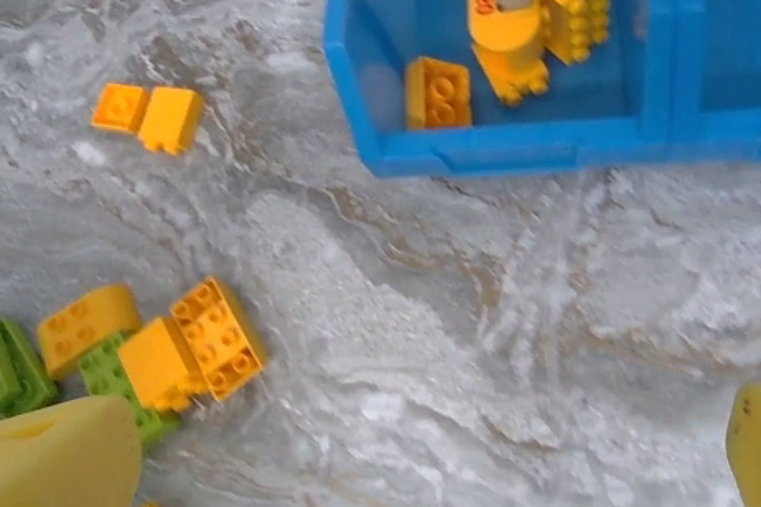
the blue bin at x=490, y=152 offset from the gripper tips along pointing direction = 23.1 centimeters
the blue bin at x=490, y=152 side relative to gripper (left/right) = right
